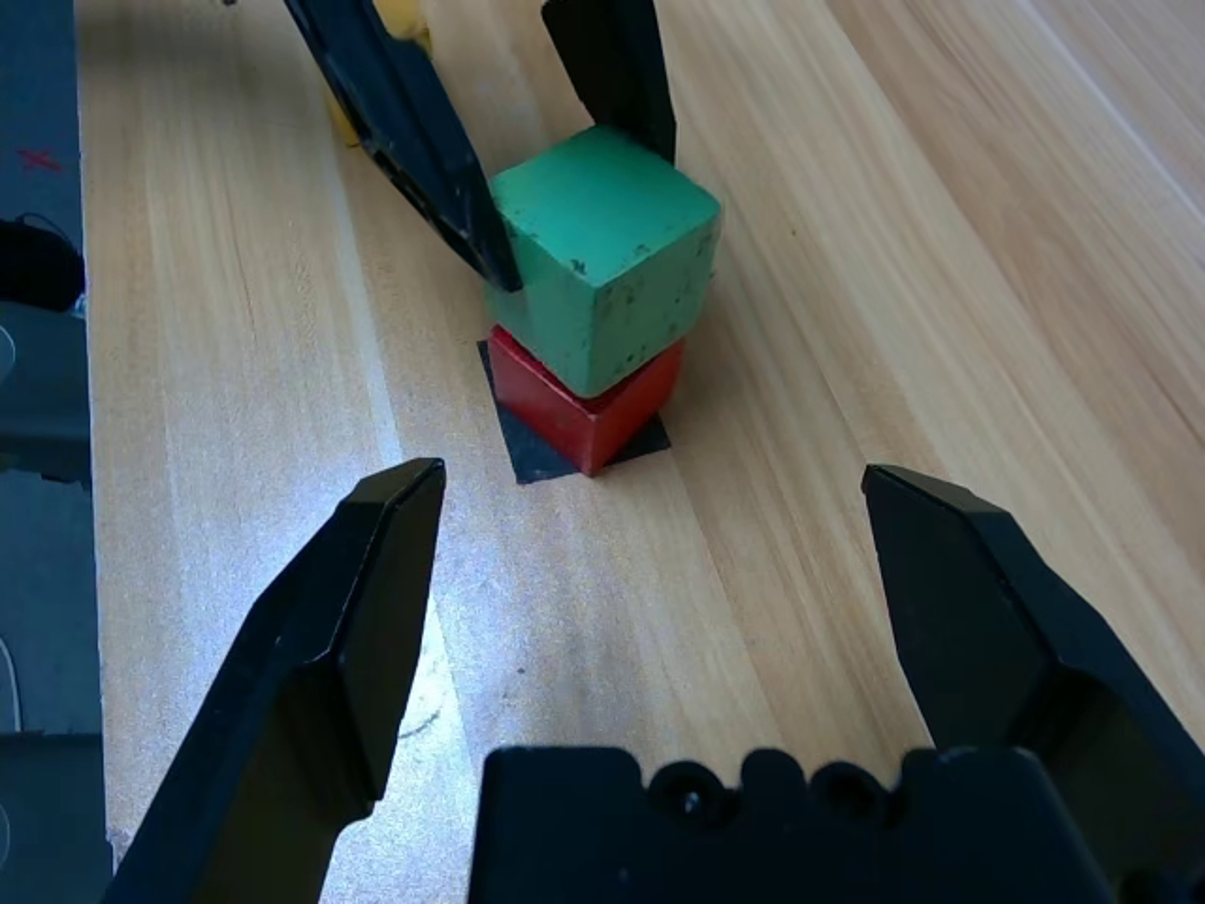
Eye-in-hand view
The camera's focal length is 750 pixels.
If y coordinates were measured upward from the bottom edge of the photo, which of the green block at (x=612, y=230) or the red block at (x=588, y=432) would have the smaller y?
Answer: the red block
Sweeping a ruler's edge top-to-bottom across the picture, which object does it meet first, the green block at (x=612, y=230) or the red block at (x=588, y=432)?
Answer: the green block
